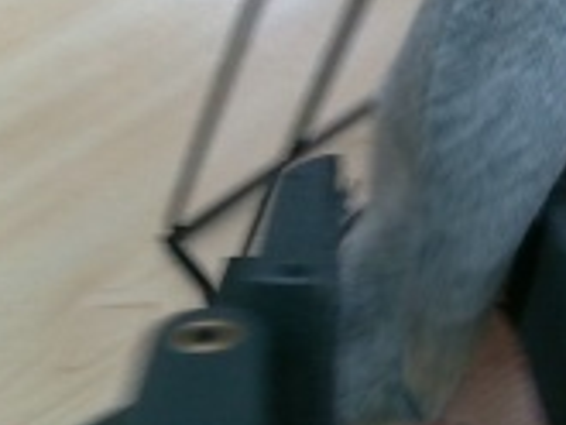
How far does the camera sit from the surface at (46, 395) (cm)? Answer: 21.8 centimeters
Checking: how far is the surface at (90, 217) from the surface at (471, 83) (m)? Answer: 0.183 meters
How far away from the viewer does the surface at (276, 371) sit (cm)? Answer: 7.9 centimeters
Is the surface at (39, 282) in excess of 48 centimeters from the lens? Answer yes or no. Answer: no
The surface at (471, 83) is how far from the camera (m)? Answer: 0.085 meters
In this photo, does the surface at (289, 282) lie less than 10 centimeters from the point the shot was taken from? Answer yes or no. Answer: yes
